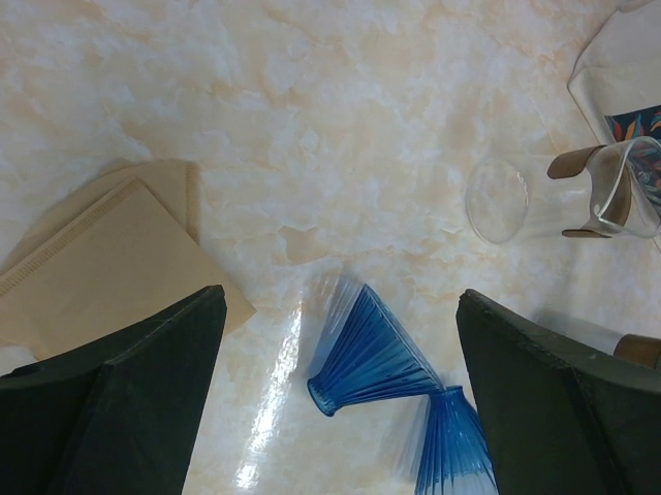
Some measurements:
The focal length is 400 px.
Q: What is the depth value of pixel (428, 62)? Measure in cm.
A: Around 35.7 centimetres
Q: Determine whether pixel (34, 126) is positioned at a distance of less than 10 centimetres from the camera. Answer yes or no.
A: No
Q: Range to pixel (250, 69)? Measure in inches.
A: Around 11.3 inches
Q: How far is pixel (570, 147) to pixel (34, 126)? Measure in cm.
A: Around 49.3 centimetres
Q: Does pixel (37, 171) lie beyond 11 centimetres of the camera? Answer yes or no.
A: Yes
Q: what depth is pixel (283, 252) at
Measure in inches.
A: Around 11.8 inches
